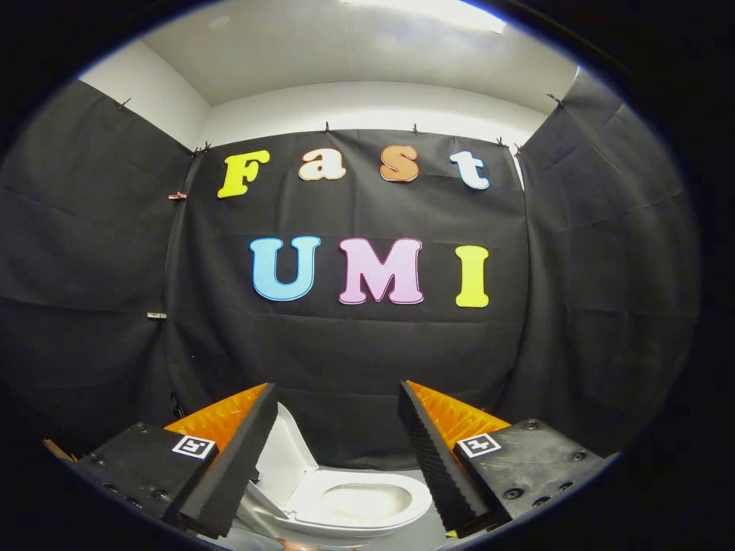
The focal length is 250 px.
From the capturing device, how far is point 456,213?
1.21 meters

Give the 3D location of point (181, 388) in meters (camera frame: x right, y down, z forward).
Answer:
(-0.932, 0.660, 0.893)

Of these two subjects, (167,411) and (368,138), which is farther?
(368,138)

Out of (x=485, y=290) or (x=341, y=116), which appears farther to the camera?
(x=341, y=116)

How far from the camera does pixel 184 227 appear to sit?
106.0cm

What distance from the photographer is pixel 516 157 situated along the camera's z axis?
4.509ft

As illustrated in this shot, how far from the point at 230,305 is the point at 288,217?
1.806ft

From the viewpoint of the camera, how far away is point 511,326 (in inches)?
40.55

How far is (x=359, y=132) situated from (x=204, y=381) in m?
1.88

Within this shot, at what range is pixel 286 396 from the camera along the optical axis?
0.94 meters

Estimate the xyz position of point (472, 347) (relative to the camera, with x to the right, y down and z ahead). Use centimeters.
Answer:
(46.5, 35.4, 99.3)

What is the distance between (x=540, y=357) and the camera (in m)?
0.87

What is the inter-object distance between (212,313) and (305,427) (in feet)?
2.45

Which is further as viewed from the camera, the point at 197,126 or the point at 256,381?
the point at 197,126

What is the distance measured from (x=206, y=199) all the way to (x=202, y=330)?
2.667ft

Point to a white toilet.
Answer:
(374, 506)

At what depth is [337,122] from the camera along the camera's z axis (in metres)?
1.44

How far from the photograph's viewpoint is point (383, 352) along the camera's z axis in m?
0.97

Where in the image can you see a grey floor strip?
[427, 532]
